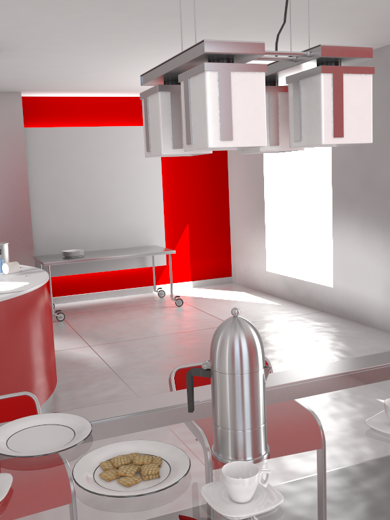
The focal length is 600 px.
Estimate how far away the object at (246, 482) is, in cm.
98.5
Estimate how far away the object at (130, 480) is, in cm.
106.9
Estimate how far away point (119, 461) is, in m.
1.127
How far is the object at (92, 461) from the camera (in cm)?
110.3
